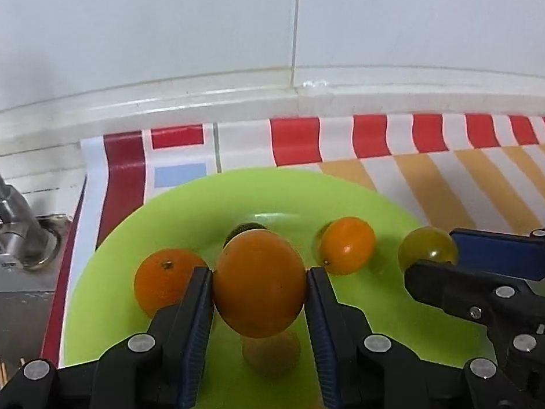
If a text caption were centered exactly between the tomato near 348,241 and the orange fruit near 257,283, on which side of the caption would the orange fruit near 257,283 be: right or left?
left
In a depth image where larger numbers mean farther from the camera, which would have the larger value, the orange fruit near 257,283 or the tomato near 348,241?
the tomato
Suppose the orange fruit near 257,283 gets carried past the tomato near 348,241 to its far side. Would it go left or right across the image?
right
